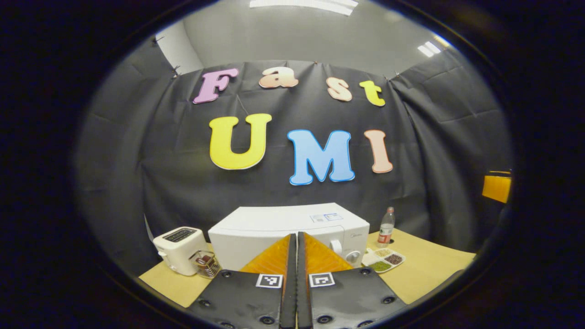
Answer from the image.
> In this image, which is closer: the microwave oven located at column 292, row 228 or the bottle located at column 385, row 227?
the microwave oven
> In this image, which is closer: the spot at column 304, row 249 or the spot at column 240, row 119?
the spot at column 304, row 249
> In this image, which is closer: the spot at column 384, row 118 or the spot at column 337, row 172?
the spot at column 337, row 172
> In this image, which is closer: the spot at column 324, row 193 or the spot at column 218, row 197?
the spot at column 218, row 197
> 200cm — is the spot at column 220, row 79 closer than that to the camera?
yes
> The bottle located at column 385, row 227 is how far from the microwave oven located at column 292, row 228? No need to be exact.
46cm
